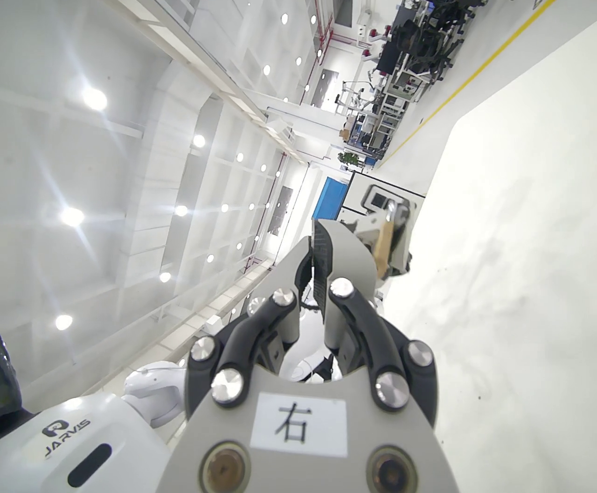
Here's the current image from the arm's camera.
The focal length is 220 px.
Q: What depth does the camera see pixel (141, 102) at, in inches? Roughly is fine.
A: 133 inches
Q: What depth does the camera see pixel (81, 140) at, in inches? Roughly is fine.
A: 107 inches
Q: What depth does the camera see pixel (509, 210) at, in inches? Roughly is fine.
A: 11 inches
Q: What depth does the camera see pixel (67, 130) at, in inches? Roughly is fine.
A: 98 inches
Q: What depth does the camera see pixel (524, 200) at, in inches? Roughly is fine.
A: 10 inches
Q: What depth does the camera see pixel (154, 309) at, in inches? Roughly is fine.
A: 206 inches
